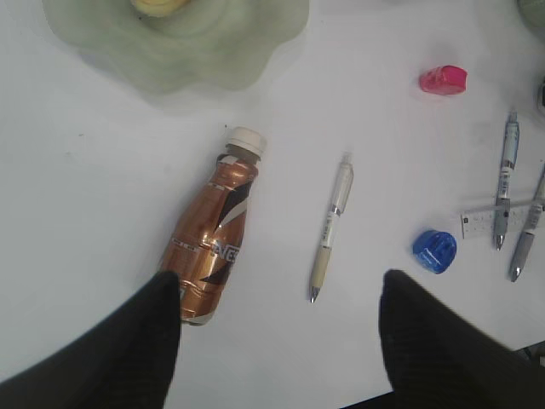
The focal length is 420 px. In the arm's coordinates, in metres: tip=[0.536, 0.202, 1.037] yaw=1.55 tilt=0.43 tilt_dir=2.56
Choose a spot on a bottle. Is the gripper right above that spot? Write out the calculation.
Bottle: pixel (201, 251)
Spot straight below the gripper: (211, 229)
Offset right in the picture ≈ -0.008 m
Offset up in the picture ≈ -0.016 m
Picture right, in the arm's axes = (cos(yaw), sin(yaw)) = (cos(1.55), sin(1.55)) = (0.021, 1.000)
Picture up, in the arm's axes = (-sin(yaw), cos(yaw)) = (-1.000, 0.021)
Move = offset right * picture right + offset up * picture up = -0.008 * (0.021, 1.000) + (-0.016) * (-1.000, 0.021) = (0.016, -0.008) m
Target = tip + move = (0.536, 0.202) + (0.016, -0.008) = (0.552, 0.194) m
Length of the move = sqrt(0.016^2 + (-0.008)^2) = 0.018 m
Lined up (within 0.02 m)? 0.018 < 0.02, so yes
